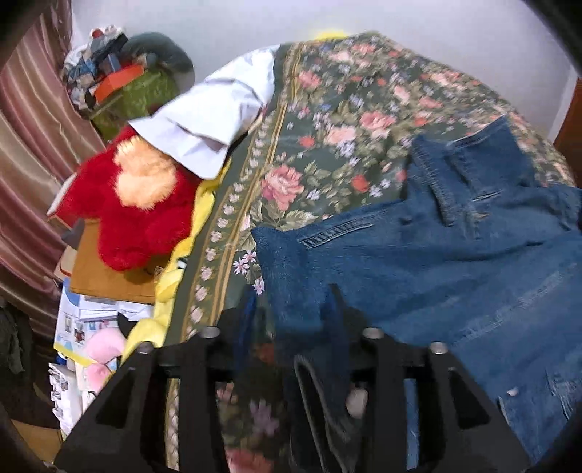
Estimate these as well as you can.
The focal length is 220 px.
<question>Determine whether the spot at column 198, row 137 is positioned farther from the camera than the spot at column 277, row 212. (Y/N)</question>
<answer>Y</answer>
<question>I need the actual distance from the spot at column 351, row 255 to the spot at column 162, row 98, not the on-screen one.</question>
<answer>1.401 m</answer>
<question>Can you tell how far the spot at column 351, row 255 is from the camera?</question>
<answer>0.182 m</answer>
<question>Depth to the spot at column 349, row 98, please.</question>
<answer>0.328 m</answer>
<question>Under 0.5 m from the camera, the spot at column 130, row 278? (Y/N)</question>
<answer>Y</answer>
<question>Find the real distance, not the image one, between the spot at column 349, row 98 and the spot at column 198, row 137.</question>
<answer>0.264 m</answer>
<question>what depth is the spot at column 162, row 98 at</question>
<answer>0.973 m</answer>
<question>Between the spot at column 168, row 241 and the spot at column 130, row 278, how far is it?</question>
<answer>0.121 m</answer>
